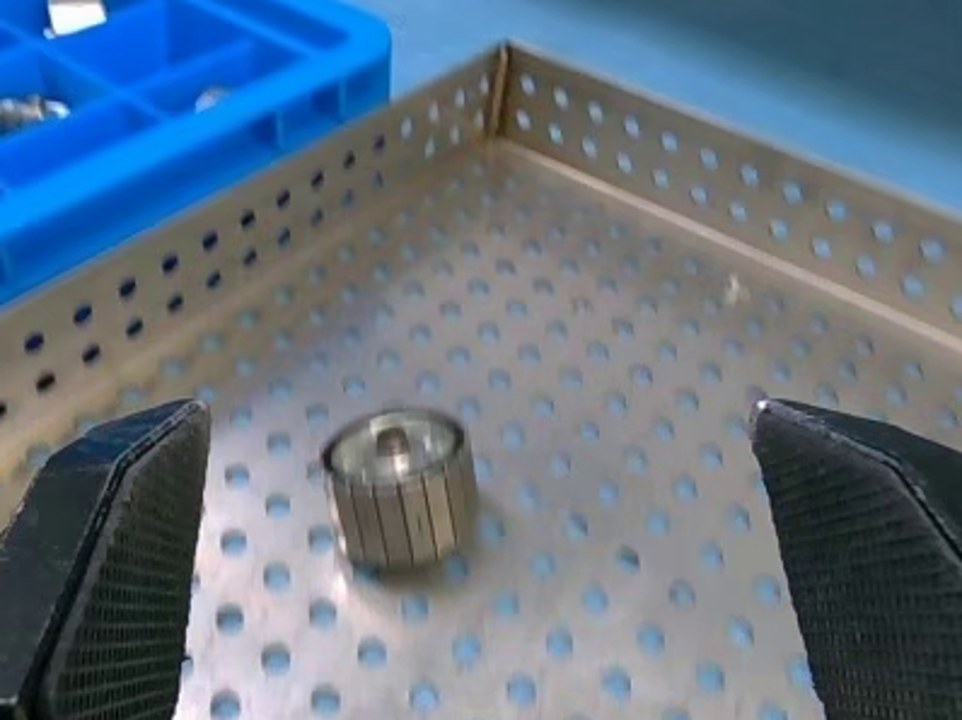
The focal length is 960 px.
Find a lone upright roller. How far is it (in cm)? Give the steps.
Position in the image: (400, 484)
Opposite edges: (384, 413), (425, 567)
Apparent size = sqrt((425 - 384)^2 + (567 - 413)^2) = 159 px
Actual size: about 3.8 cm
Distance from the camera = focal length * actual size / apparent size = 960 * 3.8 / 159 = 22.9 cm
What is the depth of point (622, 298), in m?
0.298
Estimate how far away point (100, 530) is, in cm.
7.4
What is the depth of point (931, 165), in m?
0.357
